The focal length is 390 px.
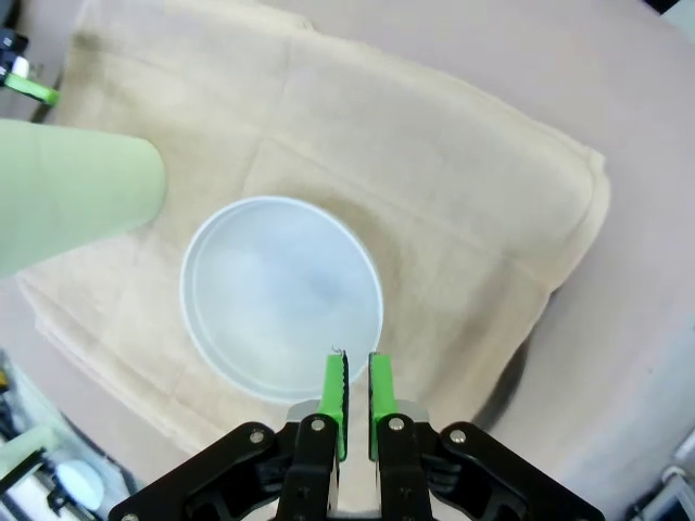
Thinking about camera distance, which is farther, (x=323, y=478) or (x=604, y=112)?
(x=604, y=112)

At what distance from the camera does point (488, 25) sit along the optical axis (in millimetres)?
191

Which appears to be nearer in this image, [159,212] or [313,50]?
[313,50]

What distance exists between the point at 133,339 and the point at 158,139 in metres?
0.159

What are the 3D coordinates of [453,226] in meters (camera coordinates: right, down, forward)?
(0.057, -0.024, 0.218)

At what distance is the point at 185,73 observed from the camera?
22.5cm

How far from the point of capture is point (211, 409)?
28.1 cm

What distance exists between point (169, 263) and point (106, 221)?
0.067m

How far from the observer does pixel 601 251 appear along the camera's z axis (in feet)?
0.687

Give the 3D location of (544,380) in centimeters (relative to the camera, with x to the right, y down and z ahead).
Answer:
(12.9, 7.5, 23.7)

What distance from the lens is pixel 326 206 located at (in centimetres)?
23.3

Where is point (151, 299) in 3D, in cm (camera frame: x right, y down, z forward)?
(-15.3, 2.3, 27.2)

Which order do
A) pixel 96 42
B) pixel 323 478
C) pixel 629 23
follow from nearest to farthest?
pixel 323 478
pixel 629 23
pixel 96 42

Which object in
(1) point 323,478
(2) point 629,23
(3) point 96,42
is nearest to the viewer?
(1) point 323,478

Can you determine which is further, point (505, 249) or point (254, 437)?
point (505, 249)

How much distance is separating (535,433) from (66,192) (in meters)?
0.329

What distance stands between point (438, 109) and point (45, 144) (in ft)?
0.660

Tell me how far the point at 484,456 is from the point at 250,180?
0.677 feet

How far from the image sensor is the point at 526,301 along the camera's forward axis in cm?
21.0

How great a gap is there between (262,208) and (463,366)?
0.154 m

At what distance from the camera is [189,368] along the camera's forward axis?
278 millimetres

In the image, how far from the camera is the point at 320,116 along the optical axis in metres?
0.216

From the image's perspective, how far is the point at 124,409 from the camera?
0.324 metres
